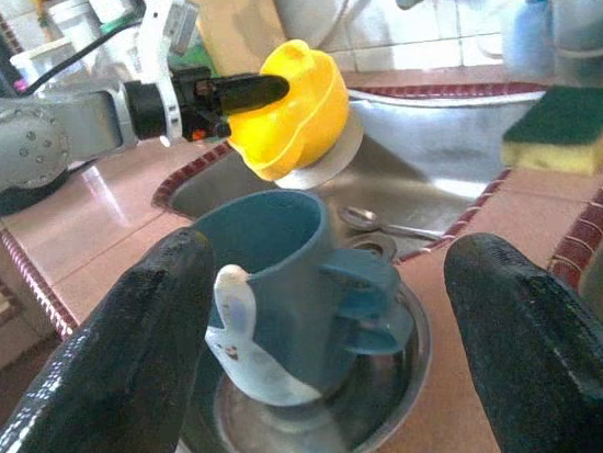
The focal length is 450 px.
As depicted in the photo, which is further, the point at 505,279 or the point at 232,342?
the point at 232,342

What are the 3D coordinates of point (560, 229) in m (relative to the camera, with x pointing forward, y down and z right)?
(0.282, 0.002, 0.166)

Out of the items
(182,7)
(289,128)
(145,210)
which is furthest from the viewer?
(145,210)

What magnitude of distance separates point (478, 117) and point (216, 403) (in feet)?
1.425

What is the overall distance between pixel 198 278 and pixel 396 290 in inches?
4.44

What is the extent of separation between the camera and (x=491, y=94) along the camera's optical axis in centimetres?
49.3

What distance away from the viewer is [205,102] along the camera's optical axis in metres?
0.349

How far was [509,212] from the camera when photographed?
0.313 m

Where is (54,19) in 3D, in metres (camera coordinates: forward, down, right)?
(0.980, -0.463, -0.552)

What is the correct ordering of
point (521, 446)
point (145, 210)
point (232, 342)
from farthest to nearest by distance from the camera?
1. point (145, 210)
2. point (232, 342)
3. point (521, 446)

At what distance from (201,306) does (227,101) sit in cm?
29.5

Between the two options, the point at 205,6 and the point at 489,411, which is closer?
the point at 489,411

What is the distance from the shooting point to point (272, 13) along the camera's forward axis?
2.429ft

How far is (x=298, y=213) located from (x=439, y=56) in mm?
481

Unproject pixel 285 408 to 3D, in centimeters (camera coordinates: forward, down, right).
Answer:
(22.8, 9.4, -0.8)

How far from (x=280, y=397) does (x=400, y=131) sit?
1.586ft

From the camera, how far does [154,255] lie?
0.271 ft

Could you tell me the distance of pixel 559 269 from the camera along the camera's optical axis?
257mm

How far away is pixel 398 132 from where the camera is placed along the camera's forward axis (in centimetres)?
62.4

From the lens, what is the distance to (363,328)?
209 mm

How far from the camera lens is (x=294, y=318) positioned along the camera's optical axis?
0.190m

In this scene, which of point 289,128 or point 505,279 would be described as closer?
point 505,279
